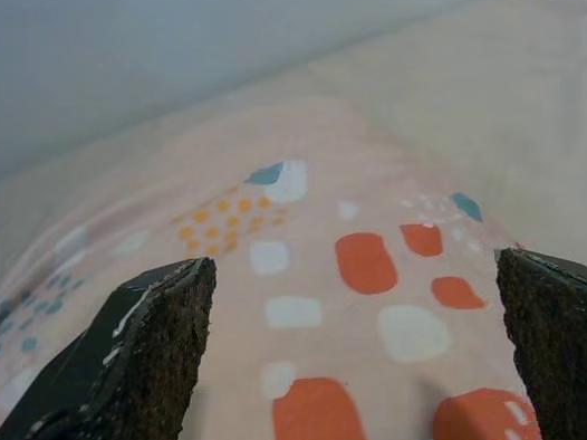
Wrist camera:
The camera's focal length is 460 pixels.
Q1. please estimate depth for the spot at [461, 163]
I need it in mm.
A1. Roughly 479 mm.

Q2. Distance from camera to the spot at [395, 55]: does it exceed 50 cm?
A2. Yes.

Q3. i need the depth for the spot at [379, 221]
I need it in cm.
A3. Roughly 21.8 cm.

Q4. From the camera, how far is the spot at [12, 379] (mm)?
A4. Roughly 198 mm.

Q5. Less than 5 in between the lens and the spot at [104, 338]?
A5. Yes.

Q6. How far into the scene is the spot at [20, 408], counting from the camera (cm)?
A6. Roughly 6.2 cm.

